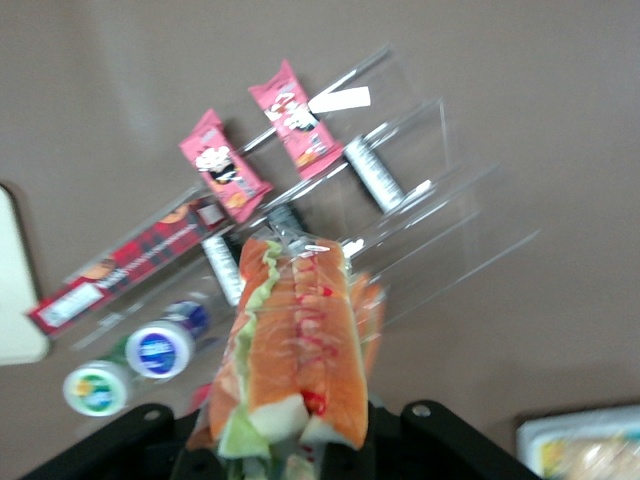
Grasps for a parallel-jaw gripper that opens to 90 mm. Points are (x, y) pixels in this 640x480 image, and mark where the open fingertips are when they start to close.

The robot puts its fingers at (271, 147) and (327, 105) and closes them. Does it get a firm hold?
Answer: Yes

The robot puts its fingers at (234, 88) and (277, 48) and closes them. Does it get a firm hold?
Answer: No

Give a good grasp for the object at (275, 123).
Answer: [[274, 140], [322, 106]]

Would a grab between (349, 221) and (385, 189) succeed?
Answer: No

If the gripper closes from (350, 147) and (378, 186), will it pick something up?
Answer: No

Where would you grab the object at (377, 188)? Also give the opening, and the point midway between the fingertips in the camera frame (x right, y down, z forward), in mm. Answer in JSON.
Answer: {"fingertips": [[349, 189], [391, 160]], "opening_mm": 51, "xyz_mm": [46, -66, 388]}

